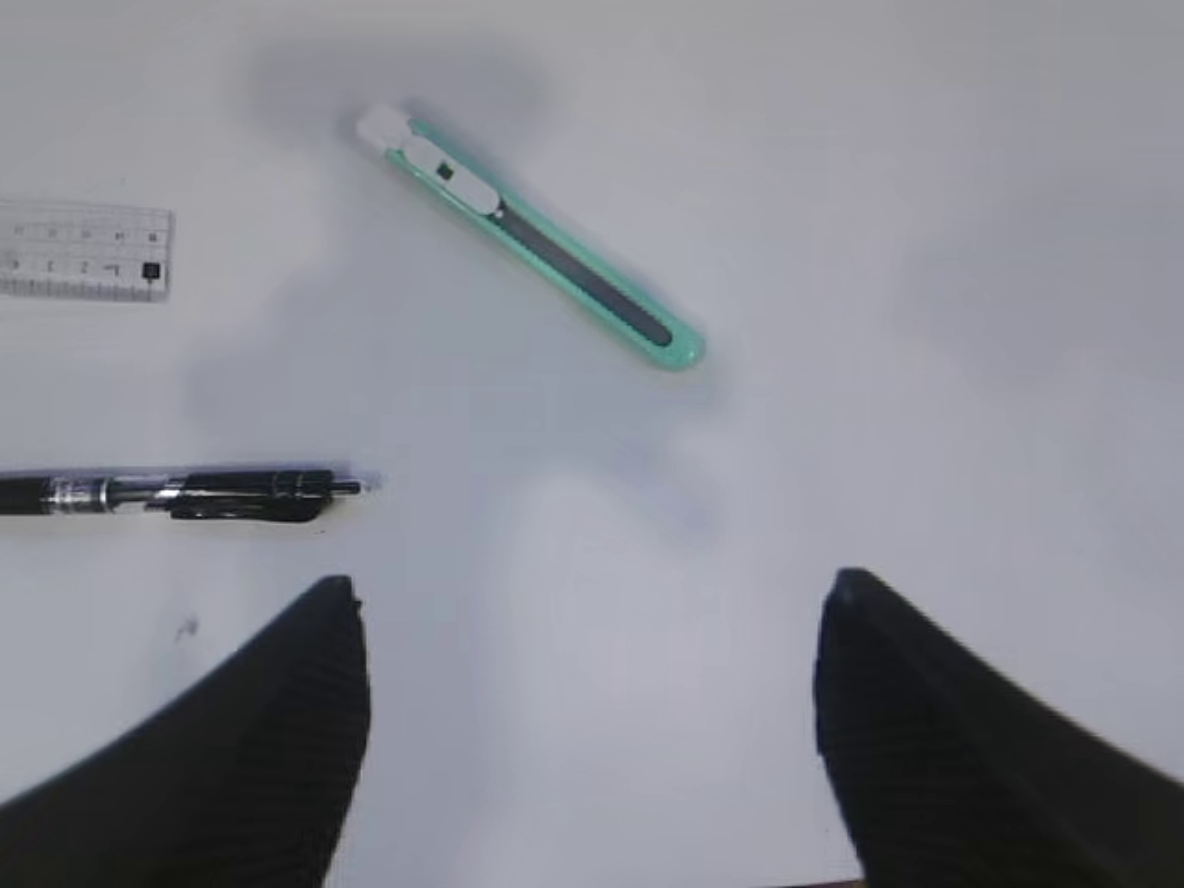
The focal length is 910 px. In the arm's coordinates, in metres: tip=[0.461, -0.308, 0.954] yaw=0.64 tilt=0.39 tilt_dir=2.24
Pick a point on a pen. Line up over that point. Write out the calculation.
Pen: at (185, 494)
Where the gripper would land: (583, 471)
Gap right in the image: about -0.121 m
Gap up in the image: about -0.006 m
Image right, in the arm's axes = (cos(yaw), sin(yaw)) = (cos(0.64), sin(0.64)) = (0.802, 0.597)
Image up, in the arm's axes = (-sin(yaw), cos(yaw)) = (-0.597, 0.802)
Move = gap right * image right + gap up * image up = -0.121 * (0.802, 0.597) + (-0.006) * (-0.597, 0.802) = (-0.093, -0.077) m
Target = tip + move = (0.461, -0.308) + (-0.093, -0.077) = (0.368, -0.385) m
Length of the move = sqrt((-0.093)^2 + (-0.077)^2) = 0.121 m
Lined up before the move (within 0.02 m)? 0.121 >= 0.02, so no
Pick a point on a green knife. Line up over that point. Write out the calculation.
Green knife: at (531, 239)
Where the gripper would land: (583, 471)
Gap right in the image: about -0.016 m
Gap up in the image: about 0.073 m
Image right, in the arm's axes = (cos(yaw), sin(yaw)) = (cos(0.64), sin(0.64)) = (0.802, 0.597)
Image up, in the arm's axes = (-sin(yaw), cos(yaw)) = (-0.597, 0.802)
Move = gap right * image right + gap up * image up = -0.016 * (0.802, 0.597) + 0.073 * (-0.597, 0.802) = (-0.056, 0.049) m
Target = tip + move = (0.461, -0.308) + (-0.056, 0.049) = (0.405, -0.259) m
Length of the move = sqrt((-0.056)^2 + 0.049^2) = 0.074 m
Lined up before the move (within 0.02 m)? 0.074 >= 0.02, so no
